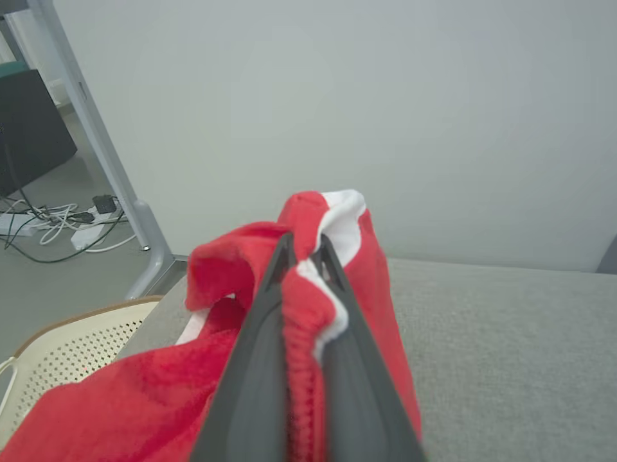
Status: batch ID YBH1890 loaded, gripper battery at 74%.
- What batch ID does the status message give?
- The batch ID is YBH1890.
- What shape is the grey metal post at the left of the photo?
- Long, straight and narrow
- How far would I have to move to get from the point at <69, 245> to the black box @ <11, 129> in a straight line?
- about 75.7 centimeters
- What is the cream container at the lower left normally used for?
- It is normally used for holding or carrying things such as laundry.
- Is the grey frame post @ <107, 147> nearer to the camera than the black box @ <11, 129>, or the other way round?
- the grey frame post
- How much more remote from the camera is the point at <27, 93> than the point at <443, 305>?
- about 110.9 centimeters
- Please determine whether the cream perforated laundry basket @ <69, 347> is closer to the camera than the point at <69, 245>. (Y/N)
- Y
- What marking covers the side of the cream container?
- Many small holes
